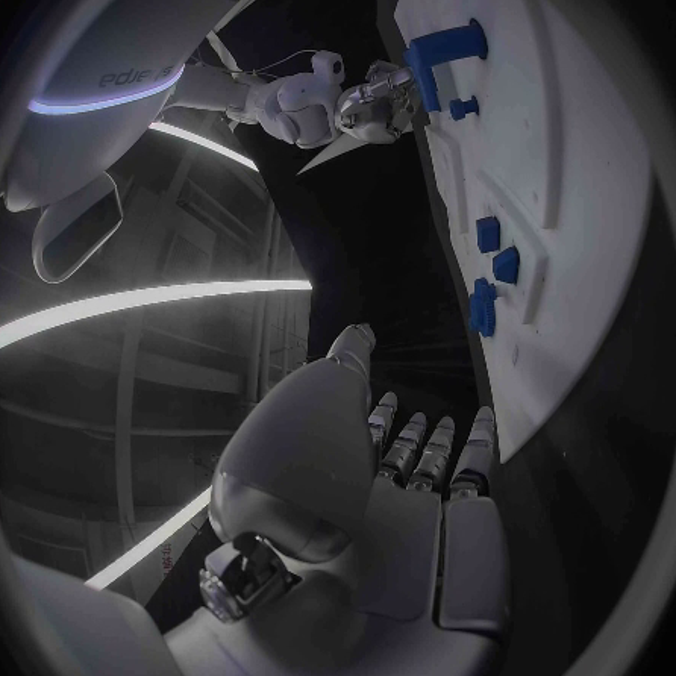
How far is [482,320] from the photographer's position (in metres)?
0.18

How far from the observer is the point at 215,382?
6.131 feet

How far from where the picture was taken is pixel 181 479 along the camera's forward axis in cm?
183.2

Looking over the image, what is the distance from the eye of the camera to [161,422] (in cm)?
167.0

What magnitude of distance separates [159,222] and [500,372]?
2.85 m

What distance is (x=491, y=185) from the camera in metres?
0.11

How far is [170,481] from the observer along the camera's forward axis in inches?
68.11

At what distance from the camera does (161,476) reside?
165.6 centimetres

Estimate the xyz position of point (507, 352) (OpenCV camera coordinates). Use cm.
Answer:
(14.8, 0.8, 14.6)

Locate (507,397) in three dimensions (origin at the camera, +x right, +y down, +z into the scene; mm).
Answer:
(156, 42, 151)

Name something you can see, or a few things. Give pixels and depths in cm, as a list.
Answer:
- pegs [505,266]: 9.9 cm

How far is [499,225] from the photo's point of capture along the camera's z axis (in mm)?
109
